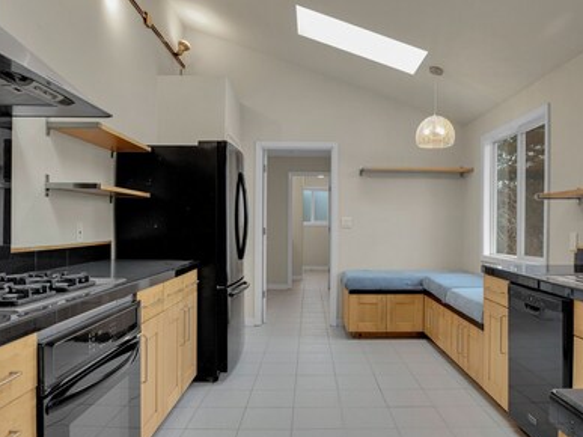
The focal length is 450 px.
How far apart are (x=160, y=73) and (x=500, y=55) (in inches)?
124

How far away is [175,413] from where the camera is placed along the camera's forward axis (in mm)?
2896

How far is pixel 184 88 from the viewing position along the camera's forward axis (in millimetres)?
4450

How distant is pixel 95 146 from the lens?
325cm

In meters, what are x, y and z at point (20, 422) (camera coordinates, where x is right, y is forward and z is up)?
(-0.79, 1.37, -0.60)

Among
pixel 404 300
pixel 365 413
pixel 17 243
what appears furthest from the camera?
pixel 404 300

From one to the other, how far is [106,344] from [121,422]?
43 centimetres

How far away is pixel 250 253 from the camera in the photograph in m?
5.15

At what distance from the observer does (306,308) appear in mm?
6407

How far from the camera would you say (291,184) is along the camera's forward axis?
28.1 ft

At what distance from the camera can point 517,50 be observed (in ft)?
10.7

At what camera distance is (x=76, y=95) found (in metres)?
1.92

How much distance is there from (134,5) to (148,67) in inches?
21.8

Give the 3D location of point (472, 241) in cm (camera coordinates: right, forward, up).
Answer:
(210, 501, -27)

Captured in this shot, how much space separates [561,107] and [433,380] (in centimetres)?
230

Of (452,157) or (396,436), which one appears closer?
(396,436)

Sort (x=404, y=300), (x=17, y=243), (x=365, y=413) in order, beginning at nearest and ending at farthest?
(x=17, y=243), (x=365, y=413), (x=404, y=300)

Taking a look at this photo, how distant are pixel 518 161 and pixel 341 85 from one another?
2.23 meters

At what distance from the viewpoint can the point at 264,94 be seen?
17.4 feet

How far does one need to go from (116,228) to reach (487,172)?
372cm

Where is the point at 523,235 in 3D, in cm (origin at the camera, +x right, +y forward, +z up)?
(218, 402, -16)

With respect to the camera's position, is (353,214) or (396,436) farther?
(353,214)

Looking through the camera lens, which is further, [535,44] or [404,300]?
[404,300]
